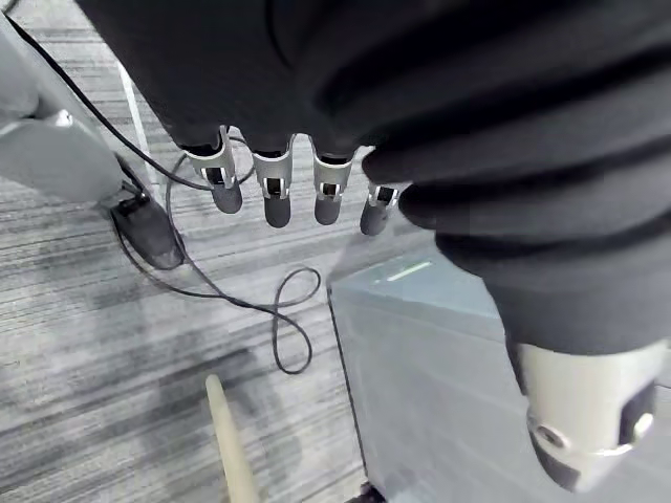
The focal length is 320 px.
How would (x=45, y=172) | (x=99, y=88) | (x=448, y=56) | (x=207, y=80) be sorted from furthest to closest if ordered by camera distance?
(x=99, y=88), (x=45, y=172), (x=207, y=80), (x=448, y=56)

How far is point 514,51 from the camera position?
0.151 ft

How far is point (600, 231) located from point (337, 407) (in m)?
0.737

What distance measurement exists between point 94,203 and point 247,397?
436 mm

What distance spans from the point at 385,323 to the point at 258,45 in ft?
1.701

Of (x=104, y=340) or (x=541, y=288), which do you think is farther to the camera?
(x=104, y=340)

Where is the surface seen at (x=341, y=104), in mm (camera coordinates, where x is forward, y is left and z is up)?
(67, 1, 33)

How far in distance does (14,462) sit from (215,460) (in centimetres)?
30.4

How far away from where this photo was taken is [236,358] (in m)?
0.620

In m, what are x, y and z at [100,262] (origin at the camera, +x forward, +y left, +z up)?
(0.523, 0.401, 0.000)

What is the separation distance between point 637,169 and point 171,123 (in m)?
0.110

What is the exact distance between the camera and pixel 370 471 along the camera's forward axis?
29.85 inches

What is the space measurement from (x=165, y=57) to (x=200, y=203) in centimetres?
56.6

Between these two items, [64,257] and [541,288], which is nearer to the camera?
[541,288]

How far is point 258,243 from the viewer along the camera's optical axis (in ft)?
2.058

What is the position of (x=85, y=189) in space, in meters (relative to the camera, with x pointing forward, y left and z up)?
(0.368, 0.299, 0.085)

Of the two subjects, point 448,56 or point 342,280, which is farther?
point 342,280

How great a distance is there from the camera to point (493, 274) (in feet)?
0.267

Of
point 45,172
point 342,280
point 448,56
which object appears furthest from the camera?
point 342,280

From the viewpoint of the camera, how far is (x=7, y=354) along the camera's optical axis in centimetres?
47.8

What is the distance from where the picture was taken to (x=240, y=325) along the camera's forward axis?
62.1 cm

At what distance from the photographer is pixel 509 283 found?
0.082 meters

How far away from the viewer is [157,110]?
3.46 inches
